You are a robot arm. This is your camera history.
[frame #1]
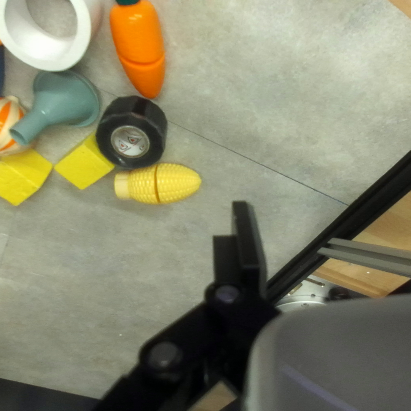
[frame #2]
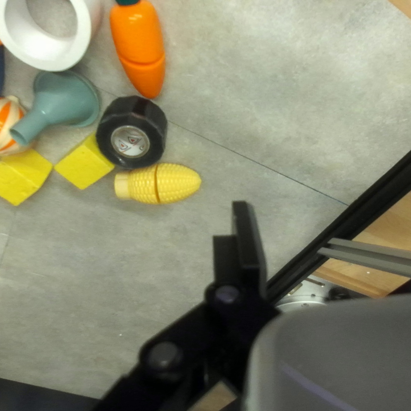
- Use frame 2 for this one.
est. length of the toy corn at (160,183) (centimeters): 7.9
